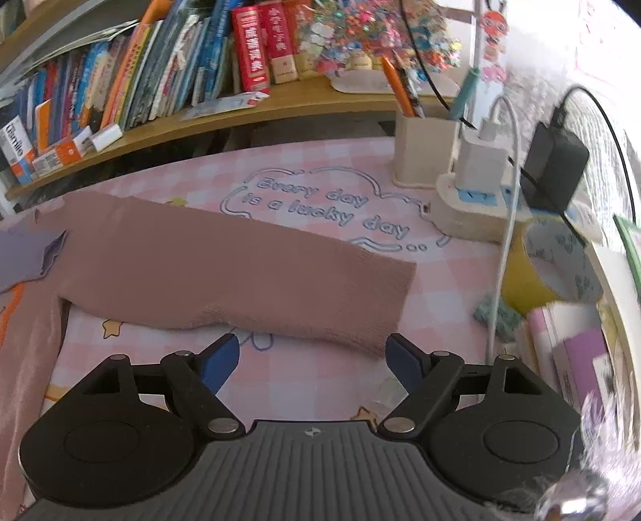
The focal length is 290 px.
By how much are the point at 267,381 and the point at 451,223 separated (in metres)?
0.174

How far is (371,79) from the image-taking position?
13.10 inches

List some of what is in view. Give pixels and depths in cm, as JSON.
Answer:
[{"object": "power strip", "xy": [476, 204], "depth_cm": 19.8}, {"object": "pen holder", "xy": [424, 152], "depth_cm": 23.2}, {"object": "brown sleeve", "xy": [224, 276], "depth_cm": 21.3}, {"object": "pink checked tablecloth", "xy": [320, 384], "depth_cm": 16.1}]

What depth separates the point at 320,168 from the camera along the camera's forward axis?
0.988 feet

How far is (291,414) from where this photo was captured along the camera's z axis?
15.2 cm

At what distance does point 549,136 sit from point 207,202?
0.310 meters

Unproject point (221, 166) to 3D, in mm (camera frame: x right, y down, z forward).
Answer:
(-105, -119, 330)

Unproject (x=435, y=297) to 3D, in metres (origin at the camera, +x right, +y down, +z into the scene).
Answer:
(0.084, 0.020, 0.189)

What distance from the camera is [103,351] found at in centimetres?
18.7

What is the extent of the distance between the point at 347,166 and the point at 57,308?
0.328 metres

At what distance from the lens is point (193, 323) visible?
18.9cm

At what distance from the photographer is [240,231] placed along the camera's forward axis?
244mm

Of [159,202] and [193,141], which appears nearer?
[159,202]

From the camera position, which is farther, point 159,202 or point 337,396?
point 159,202

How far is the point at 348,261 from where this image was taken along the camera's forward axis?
0.668 ft

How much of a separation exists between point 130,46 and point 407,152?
42.9 centimetres

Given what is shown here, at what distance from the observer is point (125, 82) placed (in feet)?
1.115

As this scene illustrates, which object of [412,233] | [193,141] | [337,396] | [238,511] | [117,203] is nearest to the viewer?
[238,511]
